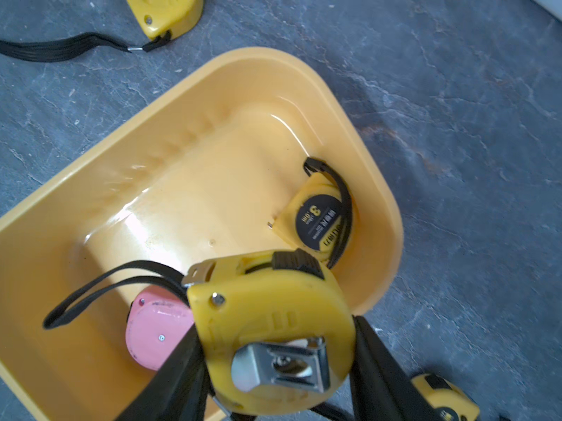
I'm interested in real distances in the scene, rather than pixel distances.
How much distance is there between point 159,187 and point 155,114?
0.078m

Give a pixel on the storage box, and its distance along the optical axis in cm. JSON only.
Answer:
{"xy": [274, 59], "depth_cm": 13.7}

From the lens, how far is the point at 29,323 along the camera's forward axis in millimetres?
150

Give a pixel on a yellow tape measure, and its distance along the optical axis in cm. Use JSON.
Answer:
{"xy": [267, 301], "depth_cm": 7.4}

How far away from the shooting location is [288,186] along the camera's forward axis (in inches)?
7.88

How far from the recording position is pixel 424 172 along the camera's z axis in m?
0.210

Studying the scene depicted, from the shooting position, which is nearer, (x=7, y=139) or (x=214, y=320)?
(x=214, y=320)

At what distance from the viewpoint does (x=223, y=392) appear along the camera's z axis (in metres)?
0.082

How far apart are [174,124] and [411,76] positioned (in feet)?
0.644

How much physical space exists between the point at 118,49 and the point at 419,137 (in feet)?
0.853

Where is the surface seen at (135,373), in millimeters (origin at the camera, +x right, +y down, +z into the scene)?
(-113, 118, 184)

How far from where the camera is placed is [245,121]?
7.60 inches

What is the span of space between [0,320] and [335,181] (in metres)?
0.227

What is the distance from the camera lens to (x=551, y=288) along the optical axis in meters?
0.229

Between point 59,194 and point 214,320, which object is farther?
point 59,194

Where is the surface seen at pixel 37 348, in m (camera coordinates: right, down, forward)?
(-0.153, 0.081, 0.148)

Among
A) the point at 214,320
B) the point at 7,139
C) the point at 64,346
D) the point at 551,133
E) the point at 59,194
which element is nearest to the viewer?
the point at 214,320

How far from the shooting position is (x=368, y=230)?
6.86 inches

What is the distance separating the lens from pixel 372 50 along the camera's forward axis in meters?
0.197
